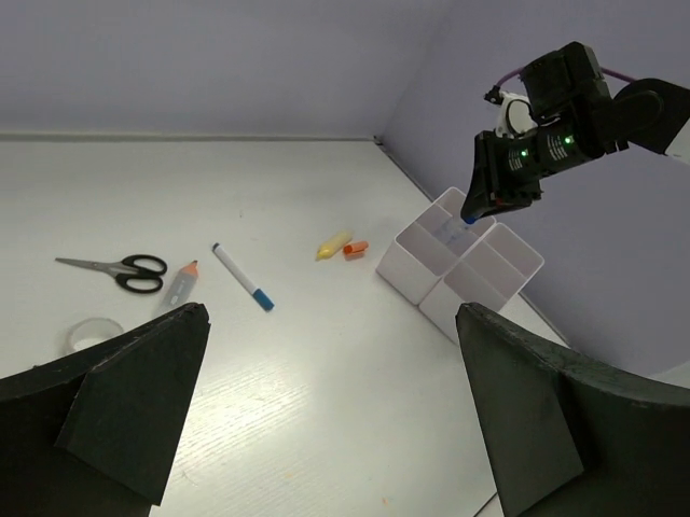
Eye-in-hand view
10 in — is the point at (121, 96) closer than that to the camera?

No.

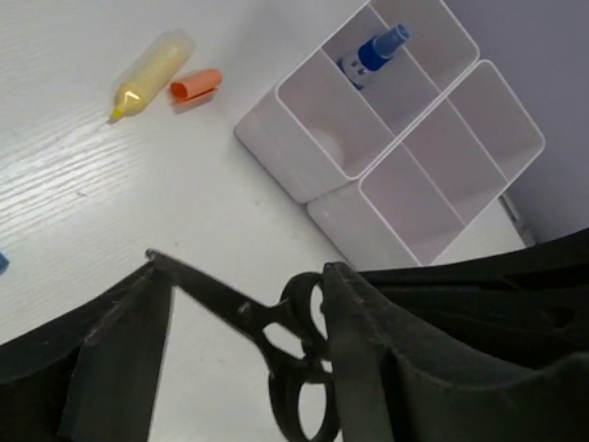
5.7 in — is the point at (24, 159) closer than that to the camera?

No.

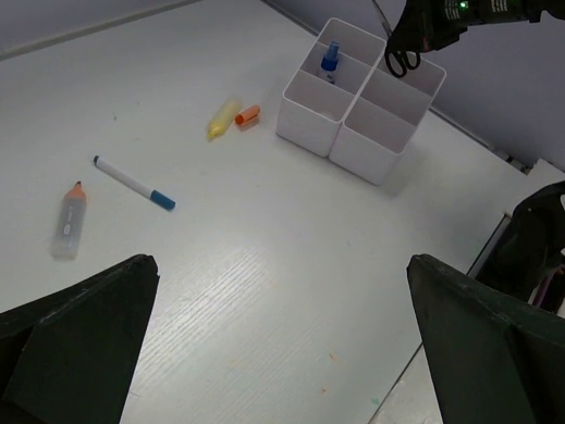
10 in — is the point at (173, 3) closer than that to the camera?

No.

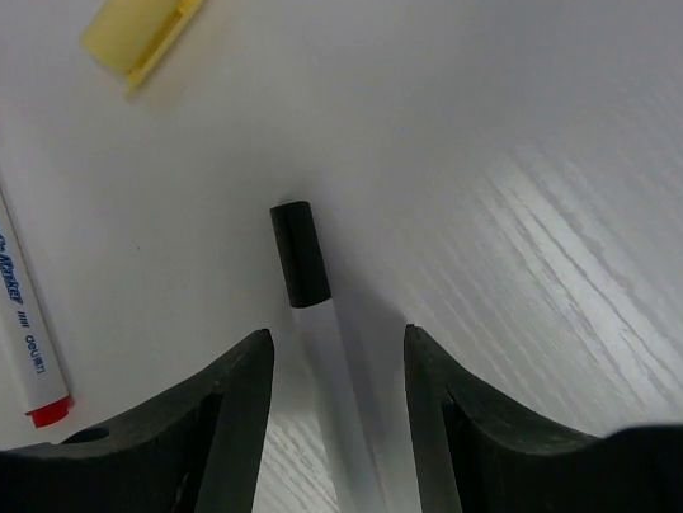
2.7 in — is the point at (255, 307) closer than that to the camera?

No.

